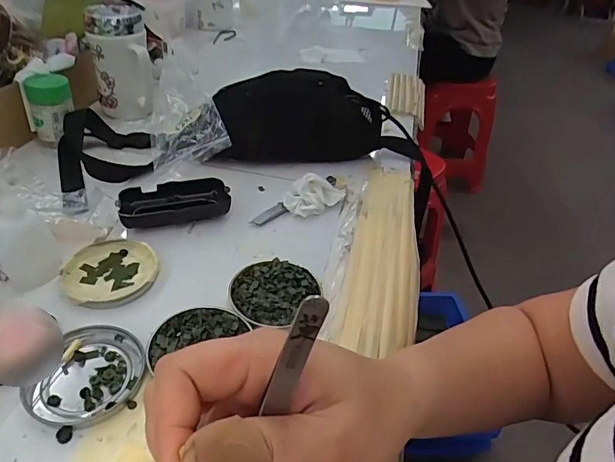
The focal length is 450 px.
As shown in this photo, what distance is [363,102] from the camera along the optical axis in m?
0.59

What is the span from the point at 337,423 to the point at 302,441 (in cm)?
1.6

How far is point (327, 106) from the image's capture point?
0.56 metres

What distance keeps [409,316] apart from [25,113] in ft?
1.70

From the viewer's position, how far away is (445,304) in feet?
4.02

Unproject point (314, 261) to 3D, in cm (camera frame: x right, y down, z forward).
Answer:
(0.7, 3.0, 43.8)

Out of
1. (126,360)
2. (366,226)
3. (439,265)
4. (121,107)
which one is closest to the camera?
(126,360)

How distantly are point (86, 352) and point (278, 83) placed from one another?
0.37 meters

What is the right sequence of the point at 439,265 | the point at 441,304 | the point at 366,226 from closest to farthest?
the point at 366,226
the point at 441,304
the point at 439,265

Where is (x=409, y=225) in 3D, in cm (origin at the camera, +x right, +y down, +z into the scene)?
(11.1, -0.6, 49.6)

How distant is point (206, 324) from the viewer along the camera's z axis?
13.94 inches

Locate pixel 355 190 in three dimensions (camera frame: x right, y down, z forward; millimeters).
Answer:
(58, -48, 542)

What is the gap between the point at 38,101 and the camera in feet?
1.79

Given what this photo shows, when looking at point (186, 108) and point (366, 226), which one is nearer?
point (366, 226)

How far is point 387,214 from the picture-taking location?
0.51 metres

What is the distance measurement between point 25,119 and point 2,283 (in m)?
0.27

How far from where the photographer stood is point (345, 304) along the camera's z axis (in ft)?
1.27

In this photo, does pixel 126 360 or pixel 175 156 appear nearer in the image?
pixel 126 360

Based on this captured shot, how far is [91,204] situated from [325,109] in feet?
0.96

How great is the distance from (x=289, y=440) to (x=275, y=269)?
0.817 feet

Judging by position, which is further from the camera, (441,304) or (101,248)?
(441,304)

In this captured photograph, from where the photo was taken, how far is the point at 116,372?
32.1cm

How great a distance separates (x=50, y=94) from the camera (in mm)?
544
